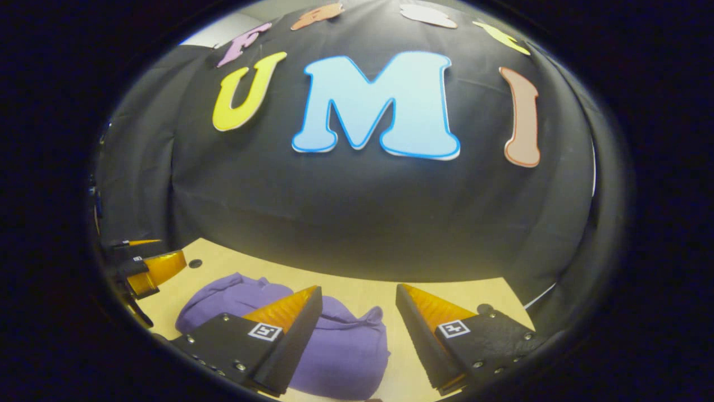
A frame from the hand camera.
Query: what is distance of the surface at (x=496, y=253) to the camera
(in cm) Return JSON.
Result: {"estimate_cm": 35.4}
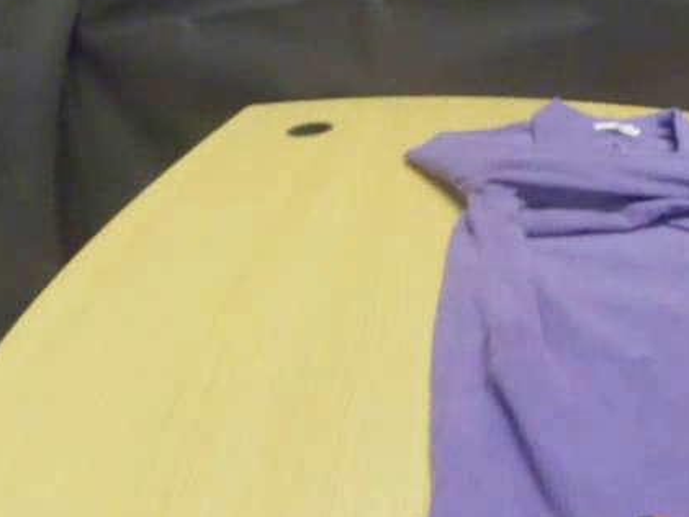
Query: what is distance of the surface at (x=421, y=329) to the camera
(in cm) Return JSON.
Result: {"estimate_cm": 31.0}
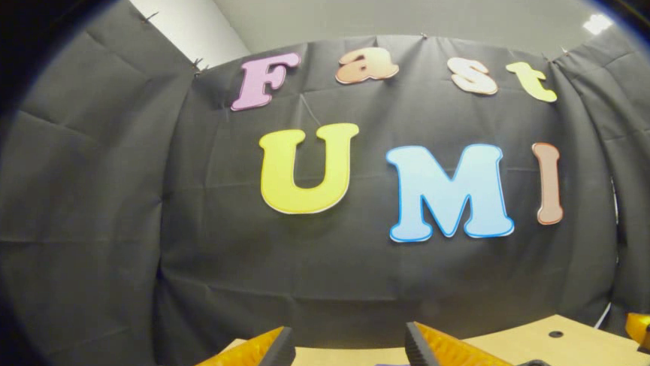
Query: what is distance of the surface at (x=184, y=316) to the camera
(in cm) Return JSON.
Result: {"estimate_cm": 78.3}
